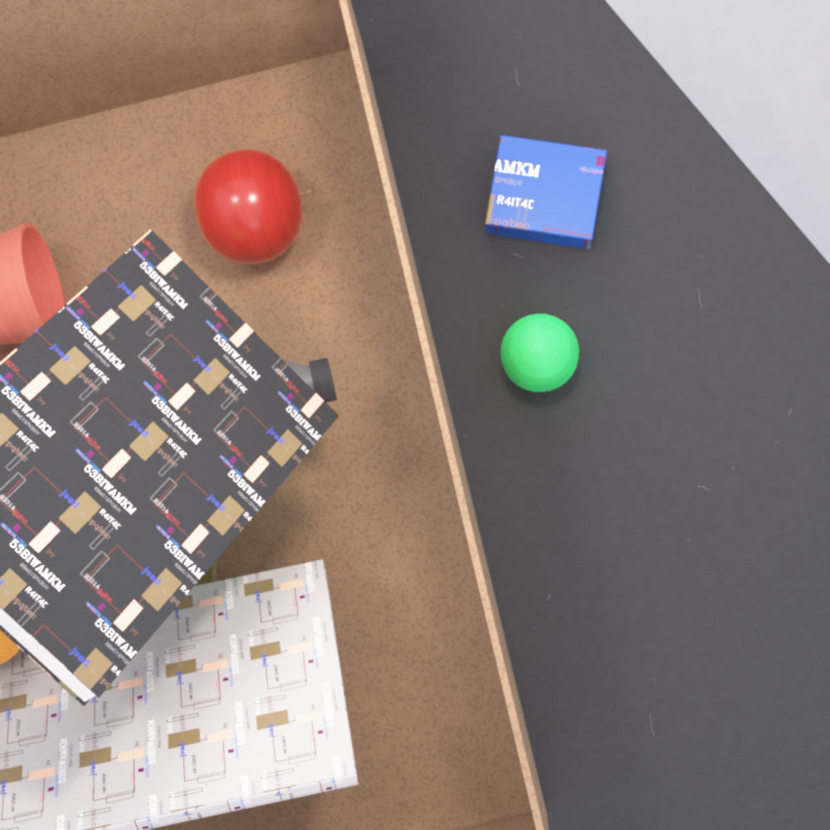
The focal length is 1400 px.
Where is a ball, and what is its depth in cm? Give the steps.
Pixel: (539, 353)
Endpoints: (501, 352), (578, 352)
Apparent span = 578 - 501 = 77 px
Physical span ≈ 5.5 cm
Depth = focal length * physical span / apparent span = 1400 * 5.5 / 77 = 100.0 cm
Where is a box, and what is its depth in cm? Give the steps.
Pixel: (545, 192)
Endpoints: (492, 183), (598, 199)
Apparent span = sqrt((598 - 492)^2 + (199 - 183)^2) = 107 px
Physical span ≈ 7.9 cm
Depth = focal length * physical span / apparent span = 1400 * 7.9 / 107 = 103.4 cm
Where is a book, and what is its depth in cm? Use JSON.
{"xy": [134, 460], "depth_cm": 82.7}
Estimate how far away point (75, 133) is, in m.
1.10
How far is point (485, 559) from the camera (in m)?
1.02
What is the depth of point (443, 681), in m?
1.02
